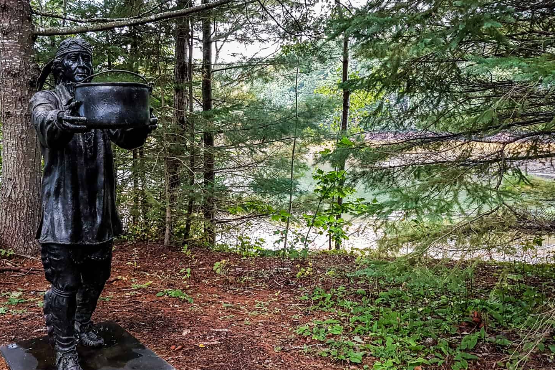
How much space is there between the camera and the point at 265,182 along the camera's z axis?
21.8 ft

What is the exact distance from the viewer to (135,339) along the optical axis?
3072 millimetres

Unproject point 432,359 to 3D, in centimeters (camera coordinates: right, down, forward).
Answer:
(121, 137, 312)

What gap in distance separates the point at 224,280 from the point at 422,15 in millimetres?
3595

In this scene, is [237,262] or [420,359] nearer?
[420,359]

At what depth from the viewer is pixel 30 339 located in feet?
9.63

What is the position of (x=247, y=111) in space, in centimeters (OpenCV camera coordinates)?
(-54, -129, 683)

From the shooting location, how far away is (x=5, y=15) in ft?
13.6

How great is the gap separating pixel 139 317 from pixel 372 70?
3.58 metres

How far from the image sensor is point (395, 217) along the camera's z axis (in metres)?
3.74

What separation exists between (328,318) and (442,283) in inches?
51.2

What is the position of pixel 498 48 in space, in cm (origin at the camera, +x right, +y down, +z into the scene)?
(211, -130, 386)

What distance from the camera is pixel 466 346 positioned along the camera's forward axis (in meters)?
3.29

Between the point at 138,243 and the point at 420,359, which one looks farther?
the point at 138,243

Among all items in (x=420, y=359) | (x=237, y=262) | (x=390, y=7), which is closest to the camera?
(x=420, y=359)

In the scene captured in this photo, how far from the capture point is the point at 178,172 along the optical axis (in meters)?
6.06

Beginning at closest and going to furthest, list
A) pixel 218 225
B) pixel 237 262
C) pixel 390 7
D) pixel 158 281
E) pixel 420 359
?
pixel 420 359 < pixel 390 7 < pixel 158 281 < pixel 237 262 < pixel 218 225

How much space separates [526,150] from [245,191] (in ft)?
13.3

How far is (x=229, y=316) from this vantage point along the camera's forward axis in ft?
12.5

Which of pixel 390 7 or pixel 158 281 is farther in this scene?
pixel 158 281

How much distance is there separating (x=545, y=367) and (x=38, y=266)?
16.7 ft

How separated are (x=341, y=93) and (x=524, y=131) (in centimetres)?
576

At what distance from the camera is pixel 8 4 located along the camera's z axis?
4151 mm
